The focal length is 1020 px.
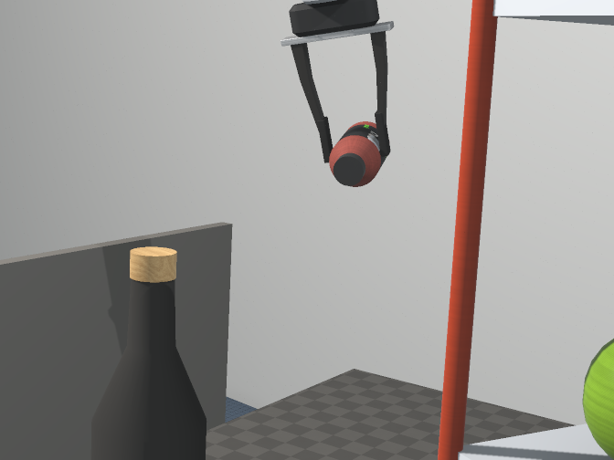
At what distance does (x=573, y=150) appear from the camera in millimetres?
2775

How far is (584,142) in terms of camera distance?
275.0cm

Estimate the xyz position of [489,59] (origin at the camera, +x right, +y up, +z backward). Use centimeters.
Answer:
(8.7, 8.1, -48.6)

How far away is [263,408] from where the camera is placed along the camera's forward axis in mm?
1250

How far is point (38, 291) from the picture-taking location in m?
1.24

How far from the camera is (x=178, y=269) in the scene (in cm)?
144.8

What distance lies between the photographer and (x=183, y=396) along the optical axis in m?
0.67

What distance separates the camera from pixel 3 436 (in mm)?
1229

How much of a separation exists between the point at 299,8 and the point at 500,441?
0.57 m

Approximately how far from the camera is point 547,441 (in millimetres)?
541

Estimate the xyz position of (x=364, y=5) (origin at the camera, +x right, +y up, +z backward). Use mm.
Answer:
(54, 215, -976)

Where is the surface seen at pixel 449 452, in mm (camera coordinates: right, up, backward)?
(73, -113, -520)

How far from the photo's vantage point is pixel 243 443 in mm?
1138
